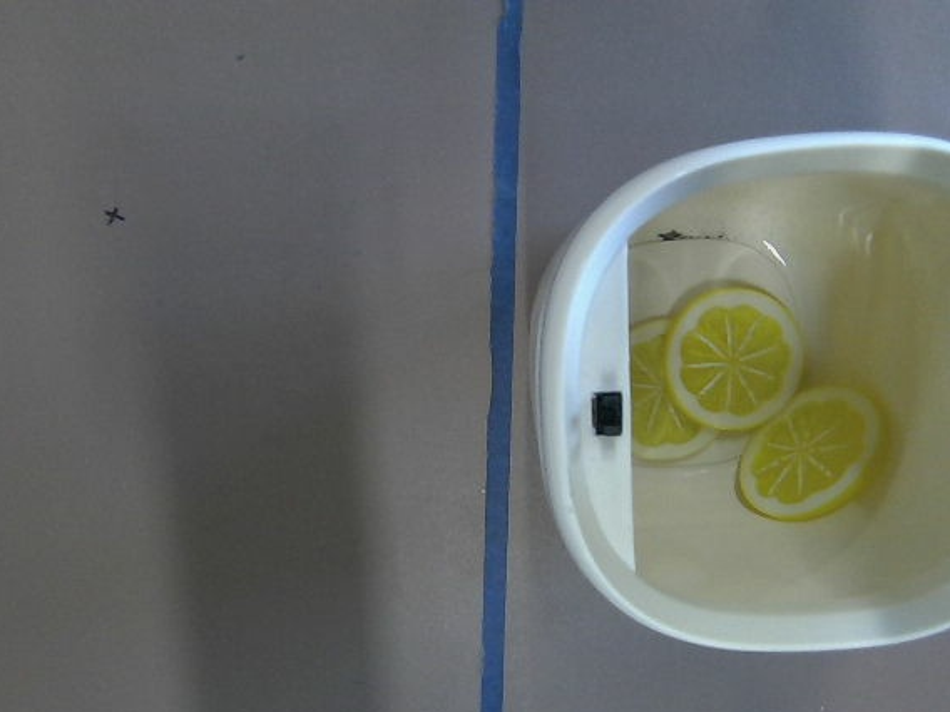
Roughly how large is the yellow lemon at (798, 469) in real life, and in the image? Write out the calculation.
Real size ≈ 5.9 cm
Edge pixels: (755, 508), (874, 403)
Size in pixels = √((874 − 755)² + (508 − 403)²) = 159 px
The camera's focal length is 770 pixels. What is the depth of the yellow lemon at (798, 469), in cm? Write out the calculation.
Distance from the camera = focal length × real size ÷ size in pixels = 770 × 5.9 ÷ 159 = 28.6 cm
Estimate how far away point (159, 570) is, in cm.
35.5
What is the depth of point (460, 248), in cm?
32.6
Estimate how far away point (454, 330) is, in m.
0.332
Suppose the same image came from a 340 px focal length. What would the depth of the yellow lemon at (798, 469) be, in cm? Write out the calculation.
Distance from the camera = focal length × real size ÷ size in pixels = 340 × 5.9 ÷ 159 = 12.6 cm
